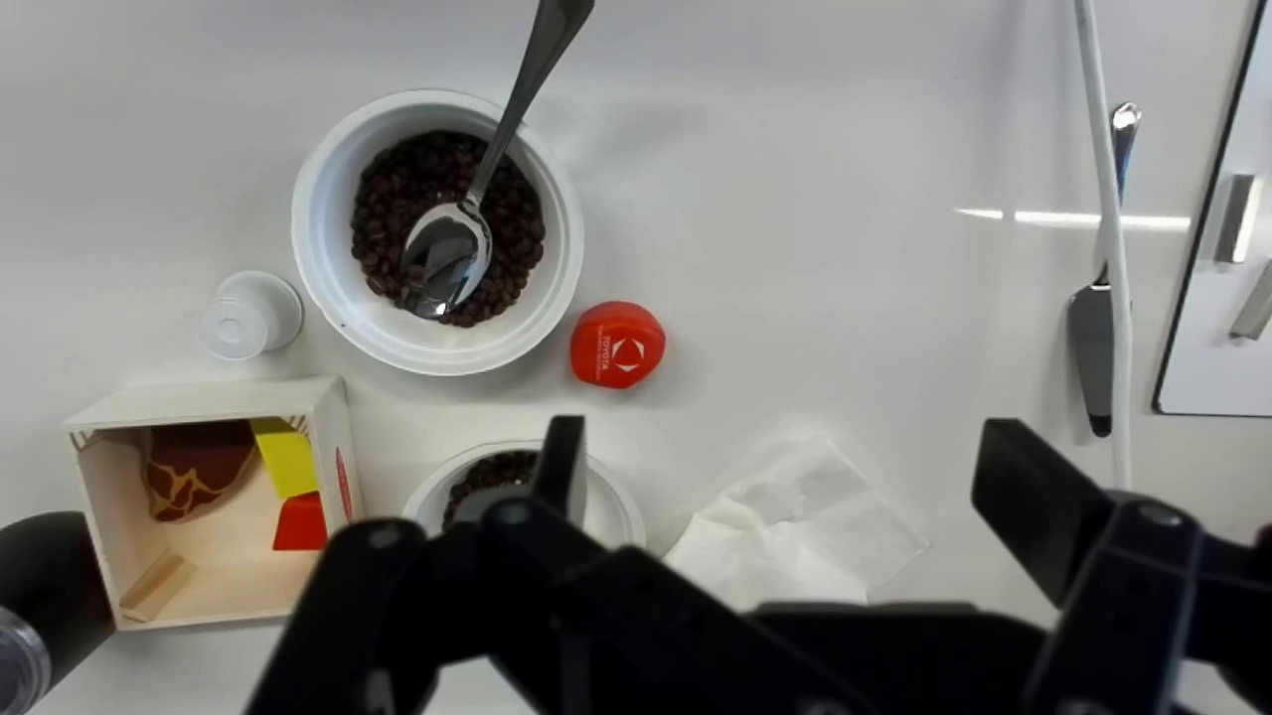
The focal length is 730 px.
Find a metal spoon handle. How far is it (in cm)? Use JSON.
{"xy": [550, 43], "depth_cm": 35.9}
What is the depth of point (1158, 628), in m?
0.084
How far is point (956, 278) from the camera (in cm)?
49.8
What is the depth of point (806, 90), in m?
0.452
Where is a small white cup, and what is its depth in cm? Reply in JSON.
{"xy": [253, 316], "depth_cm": 40.6}
